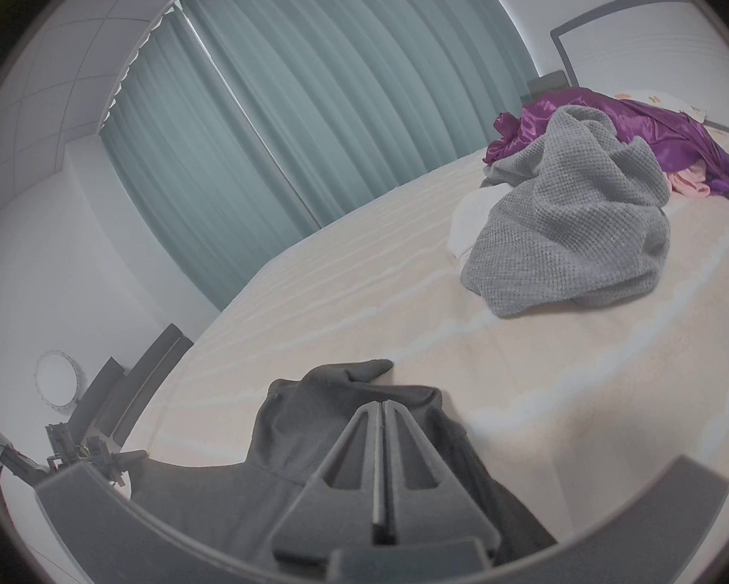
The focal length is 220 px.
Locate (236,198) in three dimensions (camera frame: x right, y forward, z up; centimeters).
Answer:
(-98.1, 144.3, 70.6)

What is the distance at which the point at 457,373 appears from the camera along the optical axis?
132 millimetres

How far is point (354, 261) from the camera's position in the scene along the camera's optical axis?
406 mm

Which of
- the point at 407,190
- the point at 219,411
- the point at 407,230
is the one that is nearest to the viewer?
the point at 219,411

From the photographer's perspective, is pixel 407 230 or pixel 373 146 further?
pixel 373 146

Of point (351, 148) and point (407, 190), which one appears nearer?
point (407, 190)

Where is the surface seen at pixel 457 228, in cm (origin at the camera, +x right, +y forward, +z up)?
(10.4, 22.4, 7.2)

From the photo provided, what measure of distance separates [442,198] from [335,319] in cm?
36.2

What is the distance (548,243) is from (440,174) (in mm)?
707

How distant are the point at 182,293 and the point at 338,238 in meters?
2.182

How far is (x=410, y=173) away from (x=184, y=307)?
7.822 feet

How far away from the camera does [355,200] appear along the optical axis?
1.335m

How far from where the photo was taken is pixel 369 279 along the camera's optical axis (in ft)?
1.027

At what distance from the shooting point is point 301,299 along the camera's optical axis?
0.400 m

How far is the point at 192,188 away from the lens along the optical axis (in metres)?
1.406

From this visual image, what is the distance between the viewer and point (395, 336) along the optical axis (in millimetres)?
194

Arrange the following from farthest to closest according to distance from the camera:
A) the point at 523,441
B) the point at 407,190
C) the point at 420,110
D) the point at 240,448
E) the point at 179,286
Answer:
the point at 179,286, the point at 420,110, the point at 407,190, the point at 240,448, the point at 523,441

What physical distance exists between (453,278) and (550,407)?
0.490 feet

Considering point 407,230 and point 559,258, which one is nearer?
point 559,258

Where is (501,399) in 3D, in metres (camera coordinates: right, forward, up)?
(0.078, 0.102, -0.062)

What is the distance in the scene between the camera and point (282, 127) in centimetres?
110.4

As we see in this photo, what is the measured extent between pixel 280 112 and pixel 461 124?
1.077 metres

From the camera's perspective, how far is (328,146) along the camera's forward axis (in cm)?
115.4
